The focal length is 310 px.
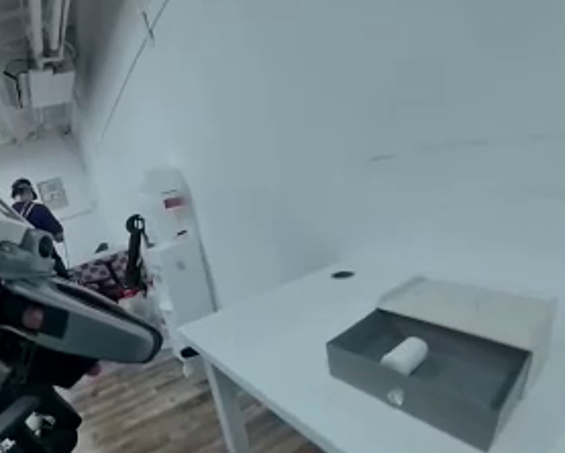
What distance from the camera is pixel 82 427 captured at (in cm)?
123.6

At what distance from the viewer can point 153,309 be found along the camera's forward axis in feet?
7.31

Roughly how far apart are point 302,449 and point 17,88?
13.677ft

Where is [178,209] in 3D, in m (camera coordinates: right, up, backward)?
(-0.612, 0.121, -1.806)

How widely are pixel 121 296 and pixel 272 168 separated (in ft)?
5.77

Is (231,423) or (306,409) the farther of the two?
(231,423)

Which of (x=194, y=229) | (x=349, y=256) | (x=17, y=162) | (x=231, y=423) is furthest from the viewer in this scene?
(x=17, y=162)

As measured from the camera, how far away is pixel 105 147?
312.4cm

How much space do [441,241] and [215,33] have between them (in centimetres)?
118.8

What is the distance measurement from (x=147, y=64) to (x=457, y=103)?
6.011ft

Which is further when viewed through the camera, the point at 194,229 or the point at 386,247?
the point at 194,229

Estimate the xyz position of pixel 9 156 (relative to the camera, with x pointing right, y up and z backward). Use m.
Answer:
(-4.138, 1.407, -3.781)

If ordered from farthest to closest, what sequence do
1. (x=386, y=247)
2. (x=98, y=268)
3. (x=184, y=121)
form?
(x=98, y=268)
(x=184, y=121)
(x=386, y=247)

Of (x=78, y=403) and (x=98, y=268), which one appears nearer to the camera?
(x=78, y=403)

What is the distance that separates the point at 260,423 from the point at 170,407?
55.4 centimetres

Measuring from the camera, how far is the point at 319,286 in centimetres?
83.3

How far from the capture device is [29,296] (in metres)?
0.14

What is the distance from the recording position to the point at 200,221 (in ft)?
5.95

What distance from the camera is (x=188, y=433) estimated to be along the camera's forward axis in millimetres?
1199

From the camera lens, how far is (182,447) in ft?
3.63

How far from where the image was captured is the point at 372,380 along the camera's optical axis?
1.195ft

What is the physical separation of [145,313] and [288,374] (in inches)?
82.91

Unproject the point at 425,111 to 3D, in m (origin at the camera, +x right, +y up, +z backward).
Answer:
(0.342, 0.281, -0.754)
